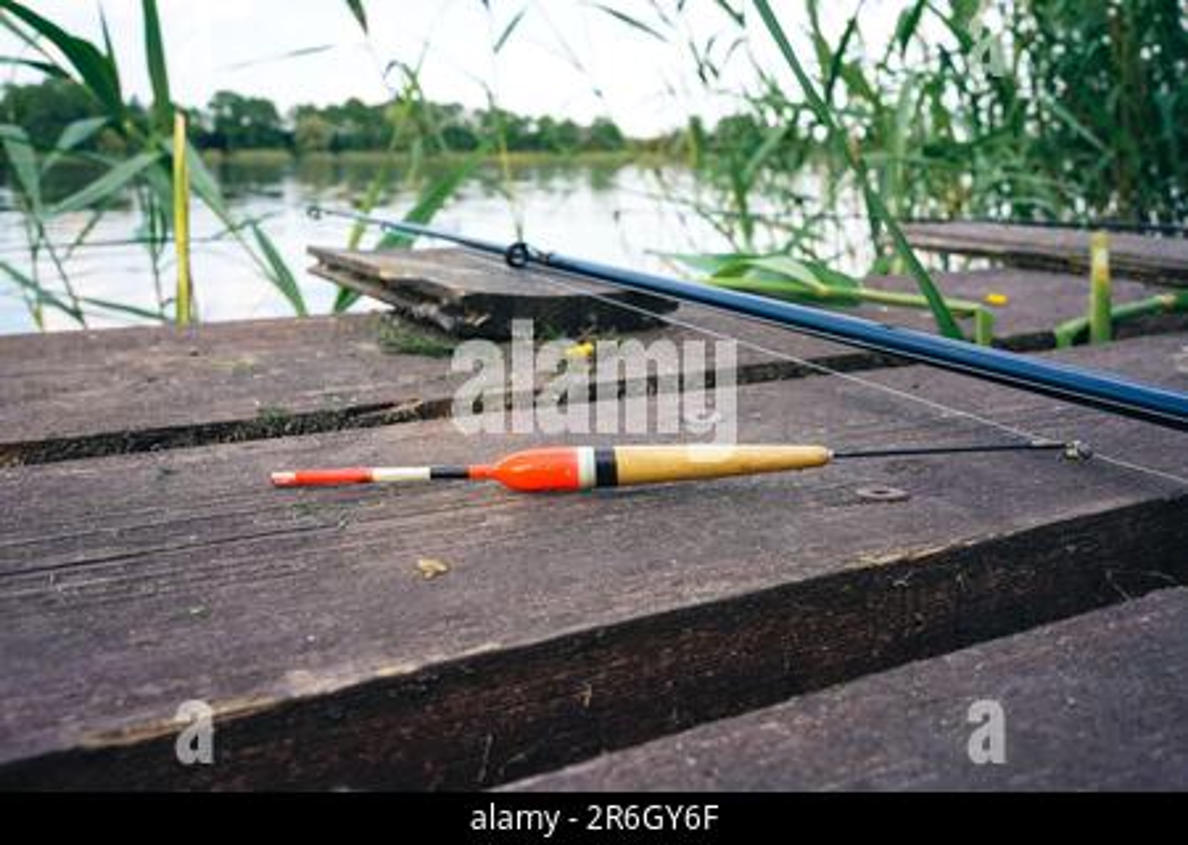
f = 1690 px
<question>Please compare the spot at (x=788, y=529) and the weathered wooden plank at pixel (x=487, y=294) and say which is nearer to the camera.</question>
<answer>The spot at (x=788, y=529)</answer>
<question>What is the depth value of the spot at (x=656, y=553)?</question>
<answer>Approximately 18.2 in</answer>
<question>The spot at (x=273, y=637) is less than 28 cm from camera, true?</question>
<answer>No</answer>
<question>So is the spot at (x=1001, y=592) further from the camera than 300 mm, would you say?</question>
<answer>Yes</answer>
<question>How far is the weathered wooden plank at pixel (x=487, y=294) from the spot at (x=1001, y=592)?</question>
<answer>Approximately 10.6 in</answer>
